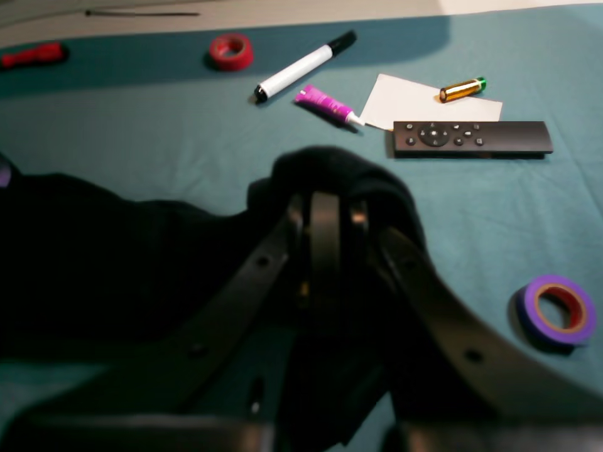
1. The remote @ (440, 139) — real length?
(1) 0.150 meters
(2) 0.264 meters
1
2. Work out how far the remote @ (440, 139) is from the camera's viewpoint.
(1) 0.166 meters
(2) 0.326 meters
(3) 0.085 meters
2
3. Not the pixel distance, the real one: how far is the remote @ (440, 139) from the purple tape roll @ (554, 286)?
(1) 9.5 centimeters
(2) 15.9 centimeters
2
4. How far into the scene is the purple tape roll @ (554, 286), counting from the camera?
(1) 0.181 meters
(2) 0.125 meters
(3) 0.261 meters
3
